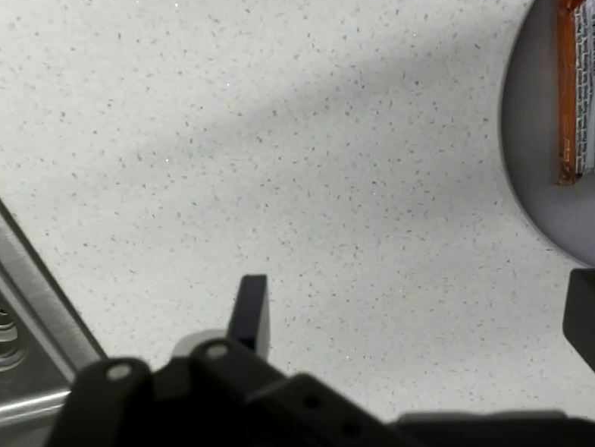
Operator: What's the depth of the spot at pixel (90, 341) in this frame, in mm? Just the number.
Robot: 440
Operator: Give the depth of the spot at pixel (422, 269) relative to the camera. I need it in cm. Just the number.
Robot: 38.8
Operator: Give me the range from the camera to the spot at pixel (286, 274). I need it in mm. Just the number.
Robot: 398
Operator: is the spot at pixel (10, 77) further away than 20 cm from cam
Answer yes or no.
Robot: yes
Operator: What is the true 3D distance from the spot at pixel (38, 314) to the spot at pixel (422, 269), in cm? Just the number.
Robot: 29.0
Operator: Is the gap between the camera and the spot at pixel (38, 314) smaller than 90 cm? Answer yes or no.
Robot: yes
